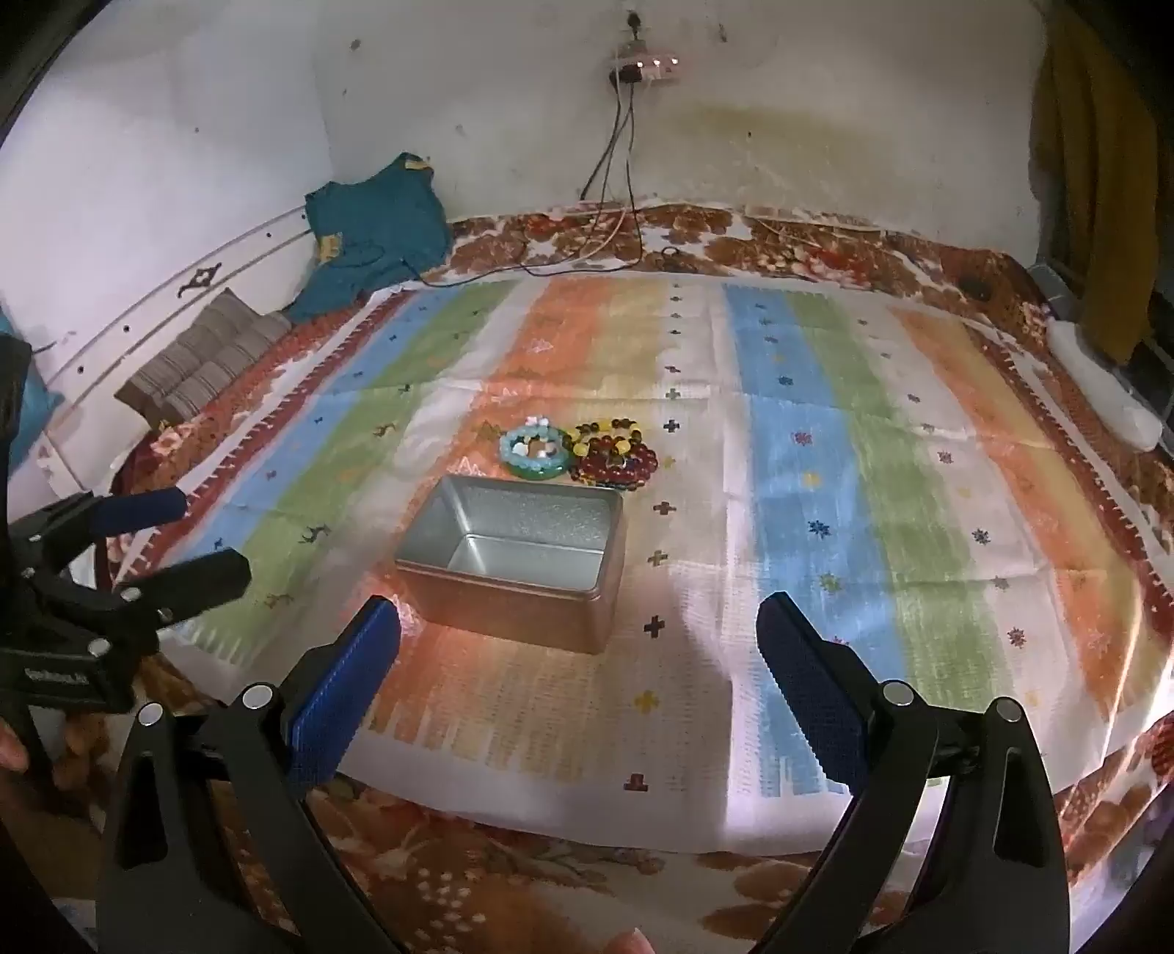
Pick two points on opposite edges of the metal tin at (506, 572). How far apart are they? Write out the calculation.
True span ~ 11.3 cm
Endpoints: (498, 636), (520, 481)
Span in the image = sqrt((520 - 498)**2 + (636 - 481)**2) = 157 px
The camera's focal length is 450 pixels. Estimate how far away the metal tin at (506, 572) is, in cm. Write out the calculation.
Depth = focal length * true span / span in the image = 450 * 11.3 / 157 = 32.4 cm
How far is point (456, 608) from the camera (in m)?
0.288
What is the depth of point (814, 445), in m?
0.419
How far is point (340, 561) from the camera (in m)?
0.349
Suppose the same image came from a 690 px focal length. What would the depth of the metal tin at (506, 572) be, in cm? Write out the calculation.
Depth = focal length * true span / span in the image = 690 * 11.3 / 157 = 49.7 cm
